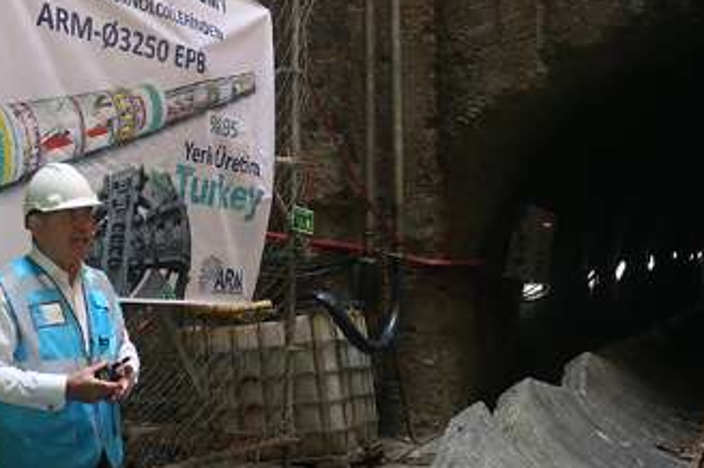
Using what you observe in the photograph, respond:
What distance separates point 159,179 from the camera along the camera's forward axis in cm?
520

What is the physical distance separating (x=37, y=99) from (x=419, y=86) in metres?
6.70

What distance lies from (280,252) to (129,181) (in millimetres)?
3320

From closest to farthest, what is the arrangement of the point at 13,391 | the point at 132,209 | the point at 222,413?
the point at 13,391
the point at 132,209
the point at 222,413

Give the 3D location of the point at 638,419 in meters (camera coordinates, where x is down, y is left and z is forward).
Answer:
(1.67, -2.52, 9.98)

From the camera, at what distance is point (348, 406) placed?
25.0 feet

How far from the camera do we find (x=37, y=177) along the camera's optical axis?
3.41 metres

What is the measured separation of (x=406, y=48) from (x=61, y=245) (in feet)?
24.9

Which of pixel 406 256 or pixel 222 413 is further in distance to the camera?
pixel 406 256

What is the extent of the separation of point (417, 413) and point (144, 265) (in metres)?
5.52

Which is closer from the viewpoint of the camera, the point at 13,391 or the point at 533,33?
the point at 13,391

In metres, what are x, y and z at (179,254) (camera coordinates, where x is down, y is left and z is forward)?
(0.10, 0.87, 5.37)

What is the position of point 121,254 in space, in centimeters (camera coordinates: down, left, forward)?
(9, 108, 496)

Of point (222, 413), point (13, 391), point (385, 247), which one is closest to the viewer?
point (13, 391)

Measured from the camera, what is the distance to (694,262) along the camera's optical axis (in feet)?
107

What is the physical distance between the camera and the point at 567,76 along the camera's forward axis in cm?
1037

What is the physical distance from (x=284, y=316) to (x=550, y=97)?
4411 mm

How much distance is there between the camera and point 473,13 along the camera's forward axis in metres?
10.6

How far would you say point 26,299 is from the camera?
3357 mm

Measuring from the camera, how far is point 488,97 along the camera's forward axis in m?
10.4

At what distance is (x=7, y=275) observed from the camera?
3.37m

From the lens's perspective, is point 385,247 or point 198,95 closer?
point 198,95

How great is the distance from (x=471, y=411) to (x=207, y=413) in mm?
1585
